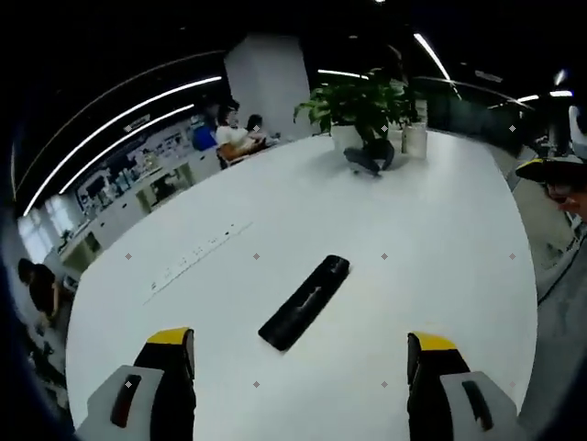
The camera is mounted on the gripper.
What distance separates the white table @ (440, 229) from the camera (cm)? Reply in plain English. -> It's 29.1 cm away.
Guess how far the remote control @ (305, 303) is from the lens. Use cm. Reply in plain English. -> About 22.5 cm from the camera.
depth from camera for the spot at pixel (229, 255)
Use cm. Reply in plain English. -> Its depth is about 34.1 cm.
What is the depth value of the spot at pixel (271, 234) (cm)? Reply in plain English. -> The depth is 36.7 cm.
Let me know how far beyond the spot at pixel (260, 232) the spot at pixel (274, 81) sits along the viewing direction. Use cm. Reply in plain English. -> Just about 175.1 cm.
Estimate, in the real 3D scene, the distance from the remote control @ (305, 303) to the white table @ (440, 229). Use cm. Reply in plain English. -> Roughly 27.3 cm.
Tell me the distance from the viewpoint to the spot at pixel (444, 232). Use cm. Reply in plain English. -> Looks like 28.3 cm.
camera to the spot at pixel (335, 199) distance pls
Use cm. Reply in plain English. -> Looks like 43.1 cm.
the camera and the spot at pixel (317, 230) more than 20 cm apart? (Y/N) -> Y.
